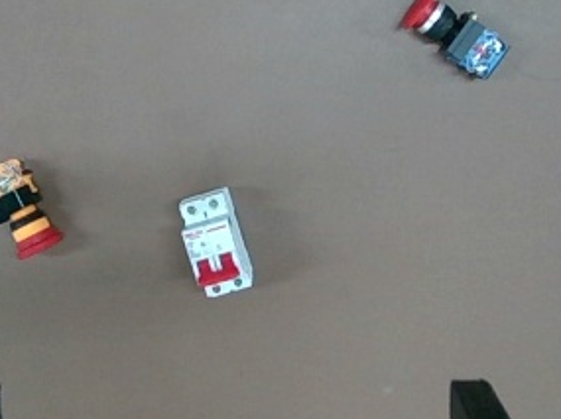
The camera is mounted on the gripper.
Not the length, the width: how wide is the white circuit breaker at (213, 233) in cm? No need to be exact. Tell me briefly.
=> Something like 4 cm.
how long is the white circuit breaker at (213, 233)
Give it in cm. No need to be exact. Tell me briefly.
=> 8 cm end to end.
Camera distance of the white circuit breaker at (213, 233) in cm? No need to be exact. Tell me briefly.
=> Roughly 56 cm.
